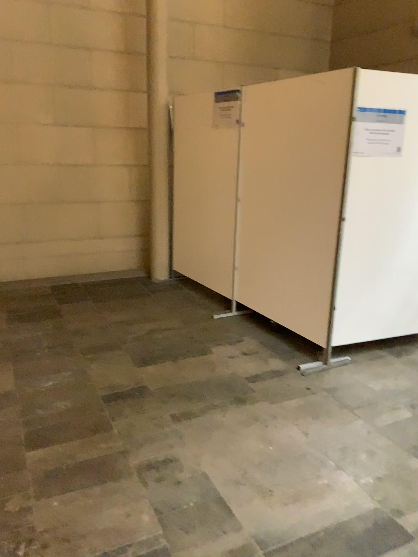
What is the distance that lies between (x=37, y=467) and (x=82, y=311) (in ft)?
6.98

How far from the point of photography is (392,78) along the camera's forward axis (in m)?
2.88

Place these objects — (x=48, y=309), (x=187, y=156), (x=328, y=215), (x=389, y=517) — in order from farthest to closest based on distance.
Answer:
(x=187, y=156) > (x=48, y=309) > (x=328, y=215) > (x=389, y=517)

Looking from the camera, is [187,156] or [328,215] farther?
[187,156]

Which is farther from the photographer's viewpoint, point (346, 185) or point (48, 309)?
point (48, 309)

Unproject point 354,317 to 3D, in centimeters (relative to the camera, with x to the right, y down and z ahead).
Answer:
(103, 29, 329)

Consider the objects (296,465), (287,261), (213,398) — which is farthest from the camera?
(287,261)

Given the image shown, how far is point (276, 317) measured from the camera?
366 cm

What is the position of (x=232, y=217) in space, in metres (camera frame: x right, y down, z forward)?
(0.20, -0.52, 4.02)

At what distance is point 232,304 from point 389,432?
2.07 m

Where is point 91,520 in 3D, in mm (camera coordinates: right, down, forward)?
(-482, 991, 1883)

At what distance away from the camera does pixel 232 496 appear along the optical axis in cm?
203

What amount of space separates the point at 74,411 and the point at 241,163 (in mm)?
2315

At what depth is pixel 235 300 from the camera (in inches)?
165

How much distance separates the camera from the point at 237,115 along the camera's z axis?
3785mm

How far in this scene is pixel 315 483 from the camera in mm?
2121

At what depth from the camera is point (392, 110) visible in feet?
9.66

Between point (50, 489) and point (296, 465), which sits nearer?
point (50, 489)

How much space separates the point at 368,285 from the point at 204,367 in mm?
1285

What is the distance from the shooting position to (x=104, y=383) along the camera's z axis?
2.96 metres

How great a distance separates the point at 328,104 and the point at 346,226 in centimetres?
78

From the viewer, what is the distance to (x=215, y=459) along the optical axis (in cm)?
227

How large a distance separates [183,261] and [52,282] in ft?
4.64
